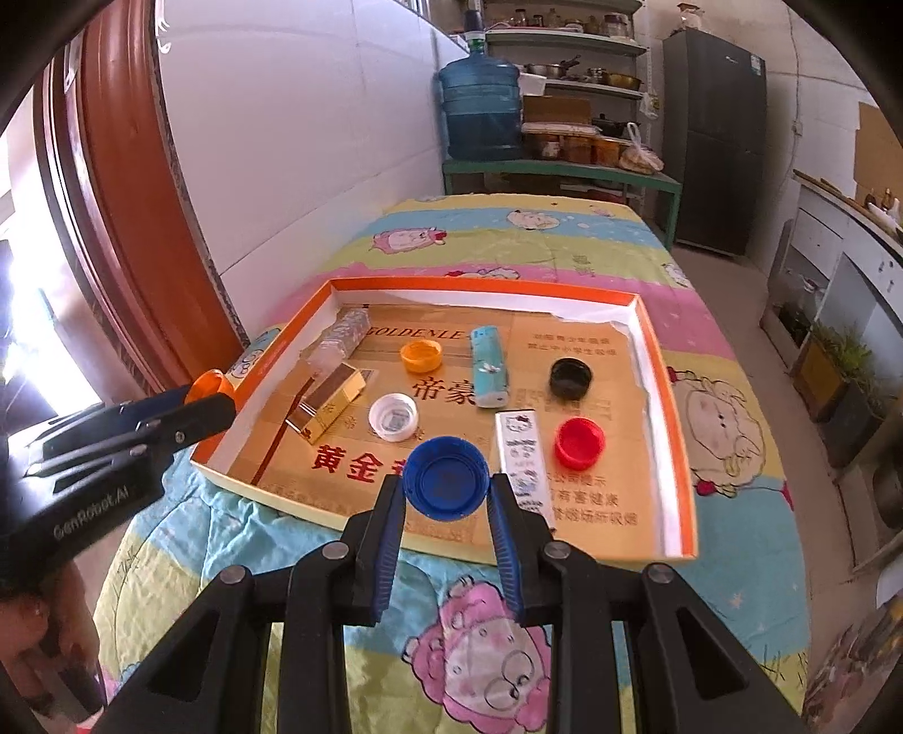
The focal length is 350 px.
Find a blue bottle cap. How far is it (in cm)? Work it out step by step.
Location: (446, 472)
Edge pixels: (402, 478), (489, 478)
Size in the image = 489 - 402 = 87 px
Actual size ≈ 3.1 cm
Depth = focal length × actual size / size in the image = 350 × 3.1 / 87 = 12.5 cm
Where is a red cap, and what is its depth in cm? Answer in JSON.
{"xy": [578, 437], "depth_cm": 19.9}
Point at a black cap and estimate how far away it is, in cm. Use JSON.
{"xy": [571, 375], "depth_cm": 22.8}
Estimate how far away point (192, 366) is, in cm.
28.3
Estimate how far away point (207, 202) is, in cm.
24.8
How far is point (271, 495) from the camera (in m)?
0.16
